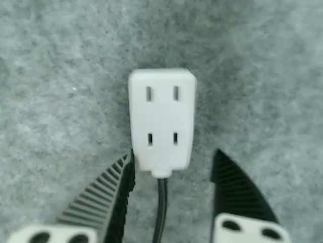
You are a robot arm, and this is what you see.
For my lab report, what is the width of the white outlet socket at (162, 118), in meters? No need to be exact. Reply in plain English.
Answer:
A gripper closing on the white outlet socket at (162, 118) needs an opening of about 0.03 m.
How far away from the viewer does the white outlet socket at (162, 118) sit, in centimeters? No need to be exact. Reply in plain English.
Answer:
Relative to the camera, the white outlet socket at (162, 118) sits at a depth of 11 cm.
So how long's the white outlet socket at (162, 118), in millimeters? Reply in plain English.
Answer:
Measured end to end, the white outlet socket at (162, 118) is approximately 57 mm.
